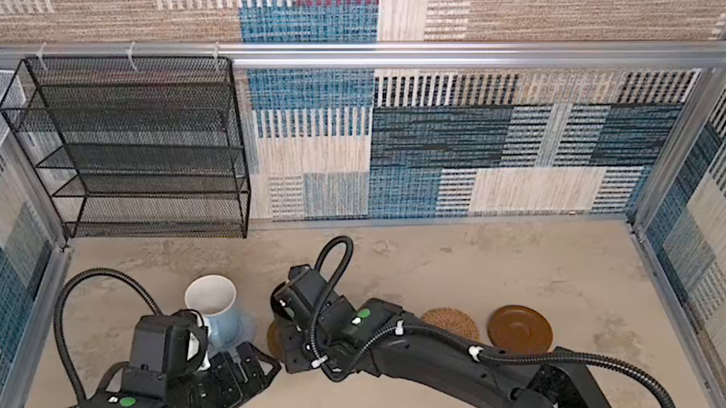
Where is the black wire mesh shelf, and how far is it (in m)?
(125, 146), 1.119 m
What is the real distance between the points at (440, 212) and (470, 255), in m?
0.123
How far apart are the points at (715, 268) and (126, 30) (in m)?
1.051
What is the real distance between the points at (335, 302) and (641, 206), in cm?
80.9
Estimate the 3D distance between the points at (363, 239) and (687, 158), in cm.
61.3
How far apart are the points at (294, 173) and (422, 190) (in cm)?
25.9
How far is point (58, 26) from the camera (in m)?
0.928
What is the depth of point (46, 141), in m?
1.100
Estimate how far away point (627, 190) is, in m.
1.218
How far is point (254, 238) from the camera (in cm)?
121.2
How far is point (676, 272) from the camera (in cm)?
115.6
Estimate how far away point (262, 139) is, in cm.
111.9
